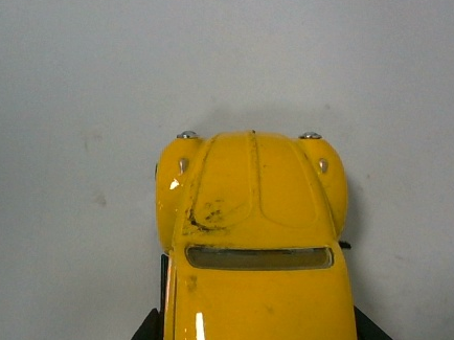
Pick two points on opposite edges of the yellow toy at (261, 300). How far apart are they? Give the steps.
Actual size ≈ 3.7 cm
Edge pixels: (164, 305), (351, 296)
Size in the image = √((351 − 164)² + (305 − 296)²) = 187 px
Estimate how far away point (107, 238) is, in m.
0.12
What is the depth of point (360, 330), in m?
0.09
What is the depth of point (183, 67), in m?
0.13
